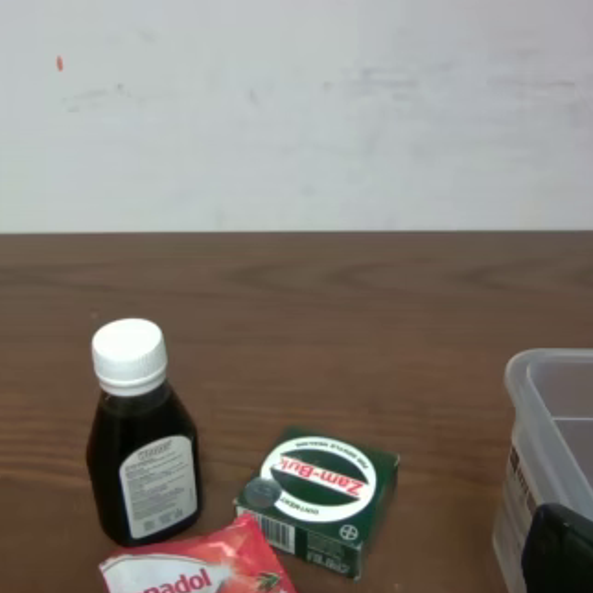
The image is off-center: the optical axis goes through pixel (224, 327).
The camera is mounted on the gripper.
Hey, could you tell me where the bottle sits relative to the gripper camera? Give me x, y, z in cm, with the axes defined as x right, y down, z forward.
[-3.7, 5.2, 25.7]

